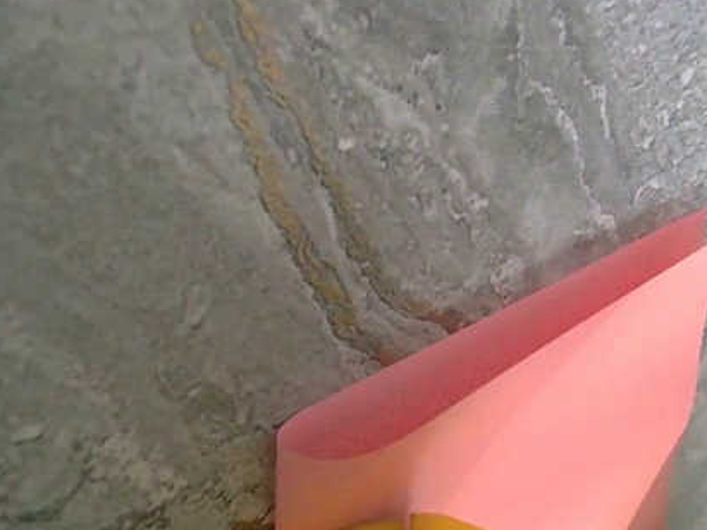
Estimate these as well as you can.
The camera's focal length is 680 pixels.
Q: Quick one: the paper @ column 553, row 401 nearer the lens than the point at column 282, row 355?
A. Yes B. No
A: B
